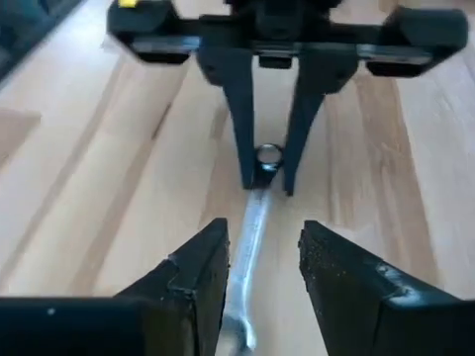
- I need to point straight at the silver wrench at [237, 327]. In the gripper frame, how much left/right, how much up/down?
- You'd move 0.4 inches left and 2.4 inches down.
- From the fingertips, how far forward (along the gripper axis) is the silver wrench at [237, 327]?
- Around 0.8 inches forward.
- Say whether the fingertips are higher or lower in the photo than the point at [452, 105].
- The fingertips are lower in the photo.
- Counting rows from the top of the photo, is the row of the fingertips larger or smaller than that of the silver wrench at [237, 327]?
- The row number is smaller for the fingertips.
